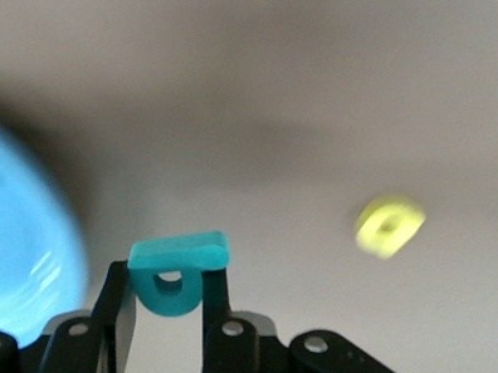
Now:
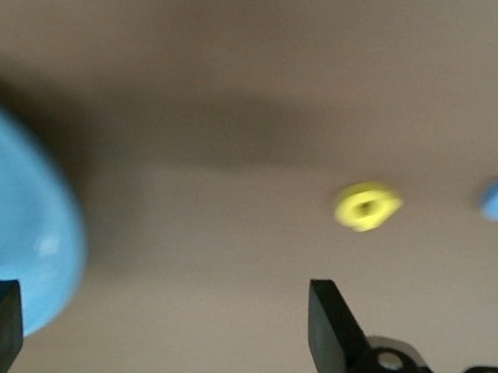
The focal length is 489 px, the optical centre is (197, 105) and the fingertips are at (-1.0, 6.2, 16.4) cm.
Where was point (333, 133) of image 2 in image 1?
[352, 148]
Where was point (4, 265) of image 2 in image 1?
[4, 292]
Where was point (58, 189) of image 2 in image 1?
[60, 213]
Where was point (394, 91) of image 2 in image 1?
[417, 101]
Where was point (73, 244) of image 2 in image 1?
[74, 271]
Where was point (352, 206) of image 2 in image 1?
[373, 227]
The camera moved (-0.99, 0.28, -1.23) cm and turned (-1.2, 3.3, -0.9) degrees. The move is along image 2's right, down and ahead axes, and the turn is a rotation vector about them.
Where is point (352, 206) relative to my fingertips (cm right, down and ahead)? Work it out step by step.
Match in image 1: (373, 227)
Lens distortion: small, but the point shifts too little to triangulate reliably
Depth by eye ≈ 25.2 cm
Right of the camera = (x - centre x) × depth / focal length = (352 - 197) × 25.2 / 489 = 8.0 cm
Down from the camera = (y - centre y) × depth / focal length = (206 - 105) × 25.2 / 489 = 5.2 cm
Offset = (right, down, depth) - fingertips = (8.0, 5.2, 25.2) - (-1.0, 6.2, 16.4) = (9.0, -1.0, 8.8) cm
Between the fingers? no
